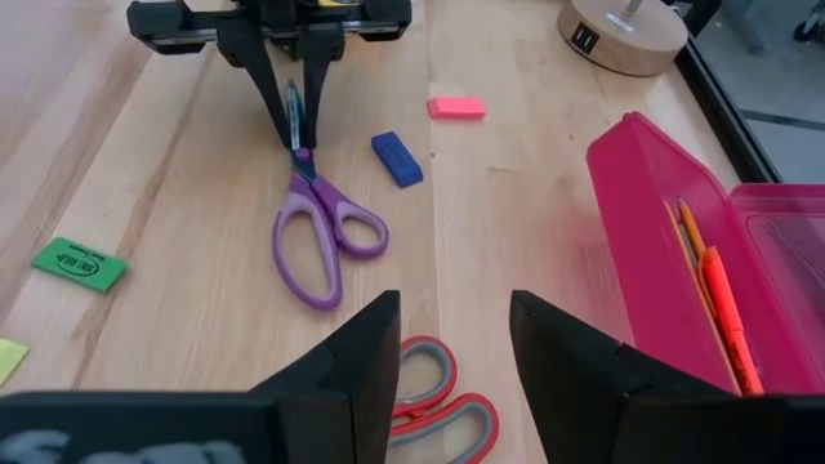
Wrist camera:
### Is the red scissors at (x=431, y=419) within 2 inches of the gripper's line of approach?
no

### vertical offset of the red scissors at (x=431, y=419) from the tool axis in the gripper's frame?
The up/down offset of the red scissors at (x=431, y=419) from the tool axis, in the tool frame, is 4.4 inches down.

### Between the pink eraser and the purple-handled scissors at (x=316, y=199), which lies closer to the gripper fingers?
That's the purple-handled scissors.

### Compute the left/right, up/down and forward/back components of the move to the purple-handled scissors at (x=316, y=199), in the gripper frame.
It's 3.1 inches left, 0.8 inches down and 7.1 inches forward in the gripper's frame.

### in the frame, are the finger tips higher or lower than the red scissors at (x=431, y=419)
In the frame, the finger tips appear higher than the red scissors at (x=431, y=419).

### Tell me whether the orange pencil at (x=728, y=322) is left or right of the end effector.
Right, as far as I can tell.

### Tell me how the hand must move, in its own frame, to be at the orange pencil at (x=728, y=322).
Using the gripper's own axes, the move from the fingertips to the orange pencil at (x=728, y=322) is 7.8 inches right, 3.7 inches down and 5.5 inches forward.

